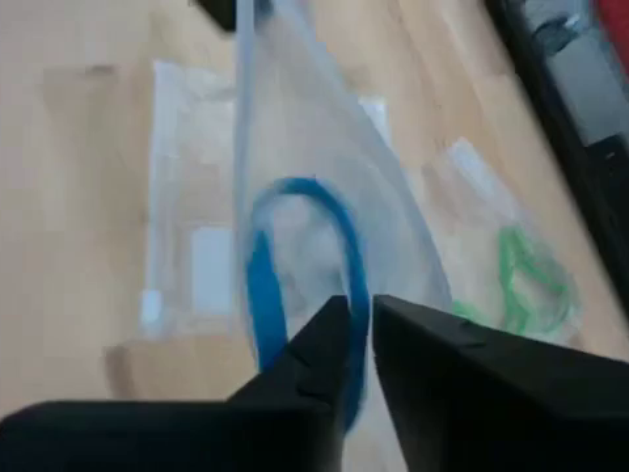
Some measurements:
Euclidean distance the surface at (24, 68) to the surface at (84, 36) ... 38 millimeters
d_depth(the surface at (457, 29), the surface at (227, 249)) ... 122 millimeters
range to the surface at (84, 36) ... 246 millimeters
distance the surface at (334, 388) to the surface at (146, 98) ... 237 millimeters
